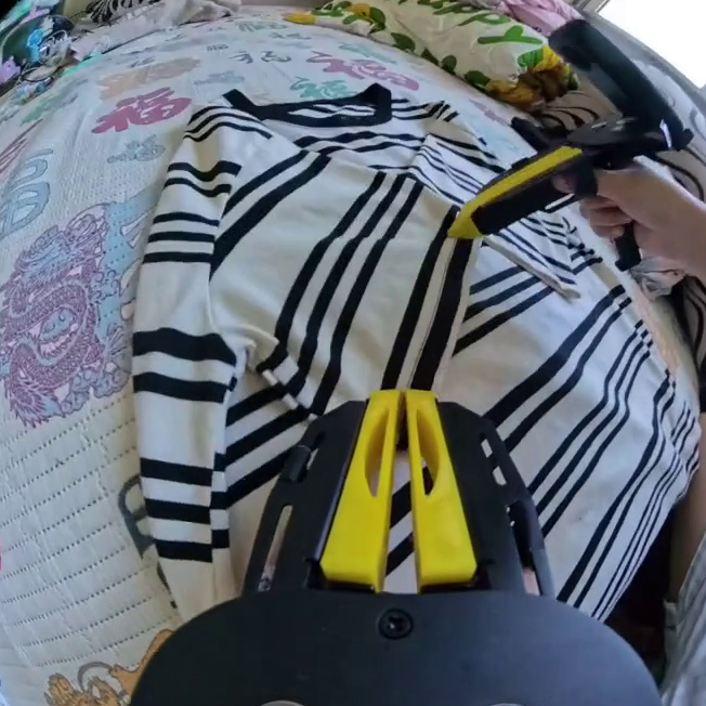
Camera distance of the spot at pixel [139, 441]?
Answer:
10.8cm
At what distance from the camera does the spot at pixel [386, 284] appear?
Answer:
17.6cm
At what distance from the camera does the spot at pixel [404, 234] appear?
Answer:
19.8cm
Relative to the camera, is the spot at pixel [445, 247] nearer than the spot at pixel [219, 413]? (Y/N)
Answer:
N
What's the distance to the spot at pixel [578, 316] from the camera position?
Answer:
22.4cm
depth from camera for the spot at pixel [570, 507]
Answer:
13.5cm
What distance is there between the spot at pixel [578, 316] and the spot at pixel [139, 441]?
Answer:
32.2cm
